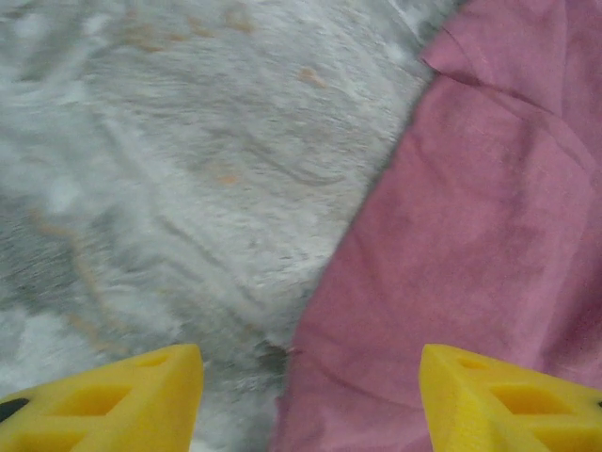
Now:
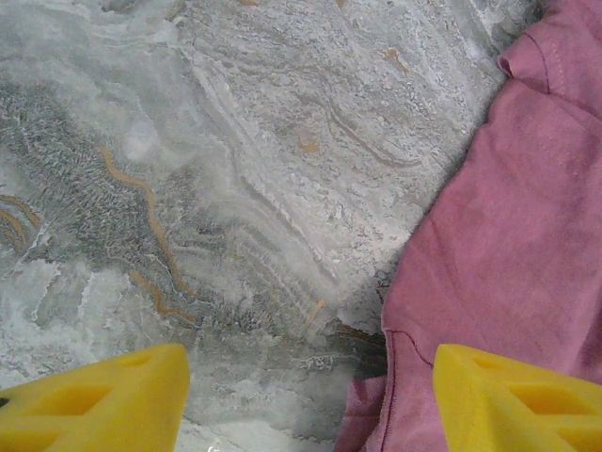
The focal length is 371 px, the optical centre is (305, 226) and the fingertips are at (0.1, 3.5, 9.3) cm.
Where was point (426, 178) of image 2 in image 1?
[352, 192]
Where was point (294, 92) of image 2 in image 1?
[206, 128]
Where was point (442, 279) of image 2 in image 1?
[367, 291]
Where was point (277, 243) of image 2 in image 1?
[199, 274]
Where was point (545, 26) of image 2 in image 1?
[460, 18]
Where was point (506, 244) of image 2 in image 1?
[439, 248]
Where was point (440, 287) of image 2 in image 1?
[365, 300]
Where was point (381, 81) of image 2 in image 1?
[296, 102]
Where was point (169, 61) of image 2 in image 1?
[81, 118]
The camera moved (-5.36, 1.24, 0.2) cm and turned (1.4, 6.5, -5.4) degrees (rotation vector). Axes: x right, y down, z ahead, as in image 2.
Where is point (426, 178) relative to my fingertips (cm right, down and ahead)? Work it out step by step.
In image 1: (352, 192)
Lens distortion: small
With the camera's turn undone = (352, 192) rotated by (-1.4, -6.5, 5.4) degrees = (312, 204)
Disparity in x = 312 − 426 = -114 px
Pixels from centre = 312 − 305 = 7 px
Depth = (focal length × move right − pixels from centre × move ahead) / disparity = (371 × (-5.36) − 7 × 0.2) / (-114) = (-1988.56 − 1.4) / (-114) = -1989.96 / (-114) = 17.5 cm
Right of the camera = (x − centre x) × depth / focal length = (426 − 305) × 17.5 / 371 = 5.7 cm
Down from the camera = (y − centre y) × depth / focal length = (178 − 226) × 17.5 / 371 = -2.3 cm
From the fingertips = (right, down, depth) − fingertips = (5.7, -2.3, 17.5) − (0.1, 3.5, 9.3) = (5.6, -5.8, 8.2) cm
Between the fingers? no
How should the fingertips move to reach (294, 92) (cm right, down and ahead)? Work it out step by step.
In image 1: (206, 128)
Lens distortion: small
With the camera's turn undone = (206, 128) rotated by (-1.4, -6.5, 5.4) degrees = (170, 123)
Disparity in x = 170 − 294 = -124 px
Pixels from centre = 170 − 305 = -135 px
Depth = (focal length × move right − pixels from centre × move ahead) / disparity = (371 × (-5.36) − (-135) × 0.2) / (-124) = (-1988.56 − (-27)) / (-124) = -1961.56 / (-124) = 15.8 cm
Right of the camera = (x − centre x) × depth / focal length = (294 − 305) × 15.8 / 371 = -0.5 cm
Down from the camera = (y − centre y) × depth / focal length = (92 − 226) × 15.8 / 371 = -5.7 cm
From the fingertips = (right, down, depth) − fingertips = (-0.5, -5.7, 15.8) − (0.1, 3.5, 9.3) = (-0.6, -9.2, 6.5) cm
Between the fingers? no
